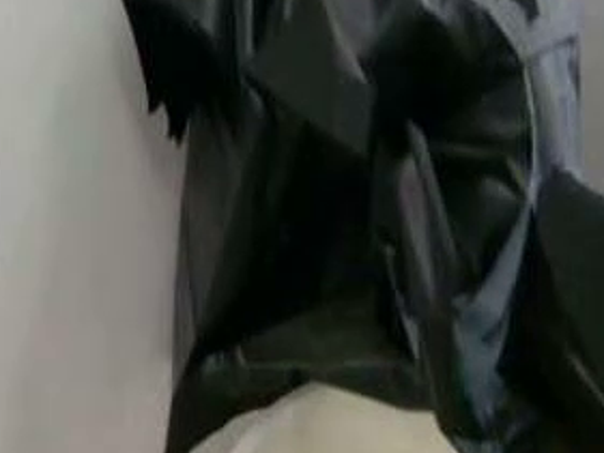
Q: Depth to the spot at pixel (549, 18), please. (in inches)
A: 16.4
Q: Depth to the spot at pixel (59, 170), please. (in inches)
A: 17.2
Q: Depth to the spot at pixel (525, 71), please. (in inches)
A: 15.7
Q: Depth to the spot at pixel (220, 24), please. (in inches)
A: 15.2
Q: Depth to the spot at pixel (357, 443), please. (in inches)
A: 20.9
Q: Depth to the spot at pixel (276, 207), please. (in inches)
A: 18.1
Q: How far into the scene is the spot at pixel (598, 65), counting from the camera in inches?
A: 29.8
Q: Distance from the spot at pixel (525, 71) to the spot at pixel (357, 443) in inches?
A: 9.5
